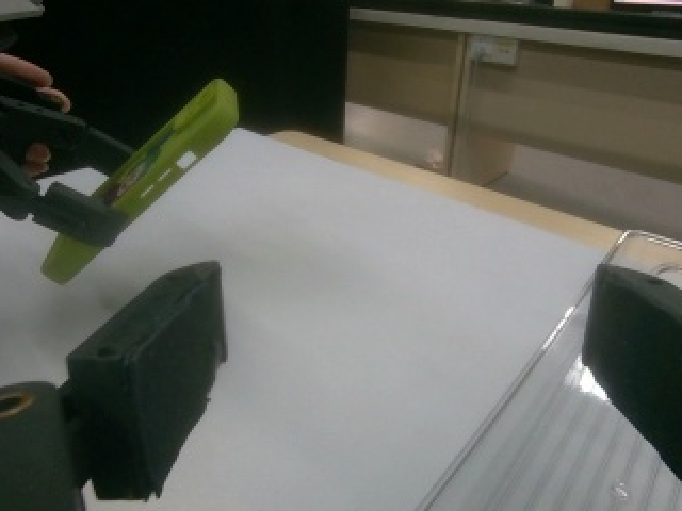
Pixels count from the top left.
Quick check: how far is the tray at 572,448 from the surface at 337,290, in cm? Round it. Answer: 19
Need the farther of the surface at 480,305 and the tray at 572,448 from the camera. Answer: surface at 480,305
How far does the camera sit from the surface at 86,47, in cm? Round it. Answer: 105
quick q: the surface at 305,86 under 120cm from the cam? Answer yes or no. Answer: no
